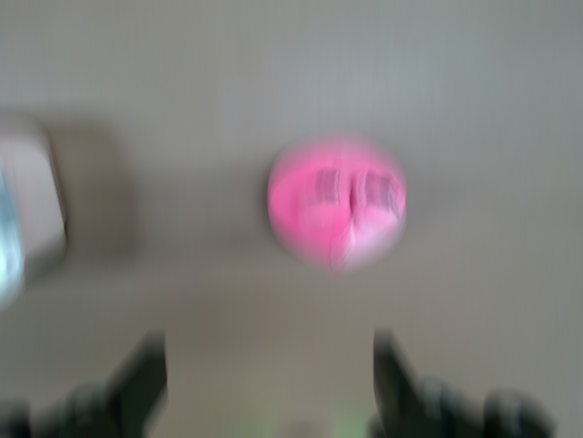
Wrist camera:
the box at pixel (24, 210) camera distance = 44.7cm
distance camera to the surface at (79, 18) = 49.2cm
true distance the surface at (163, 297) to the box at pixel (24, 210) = 24.7cm
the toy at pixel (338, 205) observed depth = 36.7cm
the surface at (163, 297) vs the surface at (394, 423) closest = the surface at (394, 423)
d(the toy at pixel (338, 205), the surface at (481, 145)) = 30.9cm
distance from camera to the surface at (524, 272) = 58.7cm
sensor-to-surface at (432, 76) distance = 50.8cm
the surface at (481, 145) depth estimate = 53.3cm
